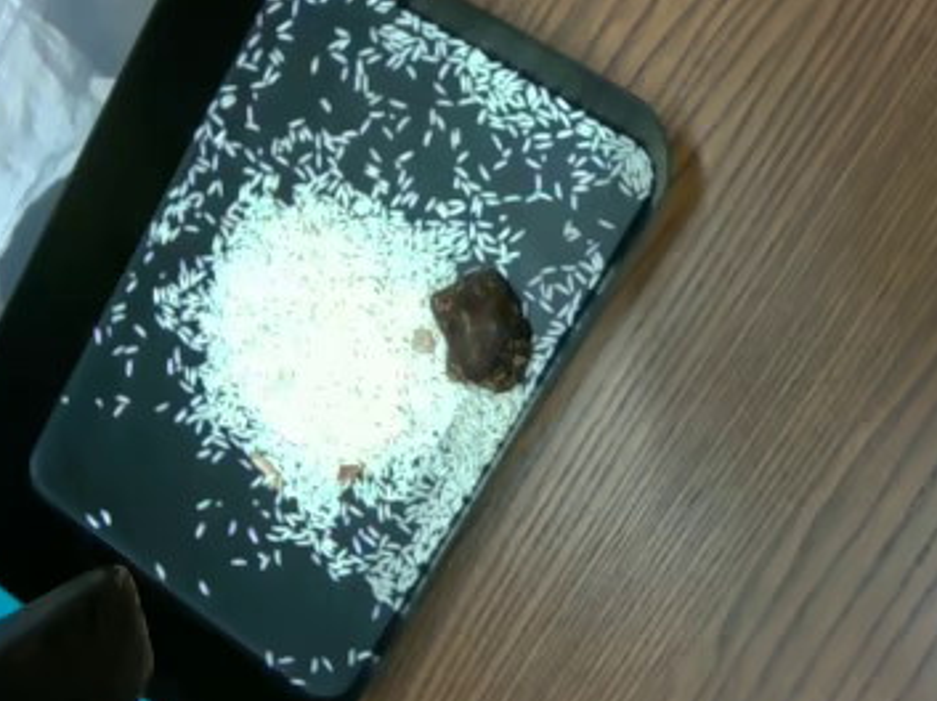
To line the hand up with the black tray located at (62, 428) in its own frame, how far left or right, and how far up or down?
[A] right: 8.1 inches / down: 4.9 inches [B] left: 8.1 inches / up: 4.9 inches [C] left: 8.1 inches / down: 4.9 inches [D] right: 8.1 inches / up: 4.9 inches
C
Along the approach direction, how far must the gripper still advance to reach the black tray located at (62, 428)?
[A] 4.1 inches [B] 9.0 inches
B
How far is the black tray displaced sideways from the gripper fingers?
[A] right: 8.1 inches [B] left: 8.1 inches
B
